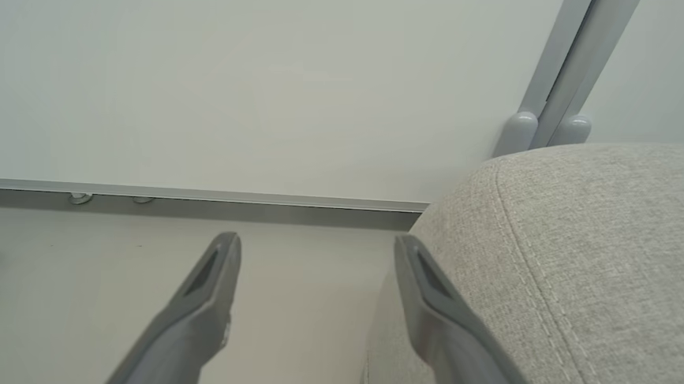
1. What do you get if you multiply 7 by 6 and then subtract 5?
You get 37.
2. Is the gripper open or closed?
The gripper is open, with a clear gap between its two fingers.
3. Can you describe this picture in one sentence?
Two grey gripper fingers reach into view above a pale floor, with a rounded, light grey-beige fabric-covered piece of furniture on the right and white panels with grey metal edges behind.
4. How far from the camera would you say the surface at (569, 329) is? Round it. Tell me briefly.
Estimated at 0.16 m.
